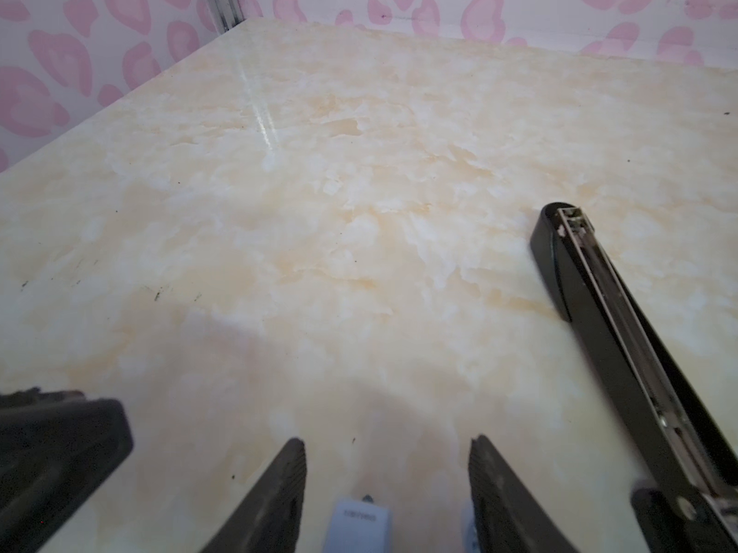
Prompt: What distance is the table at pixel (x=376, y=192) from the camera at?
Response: about 24.1 centimetres

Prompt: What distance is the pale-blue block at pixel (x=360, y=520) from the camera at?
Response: about 11.0 centimetres

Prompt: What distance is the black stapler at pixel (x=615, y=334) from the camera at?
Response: about 13.4 centimetres

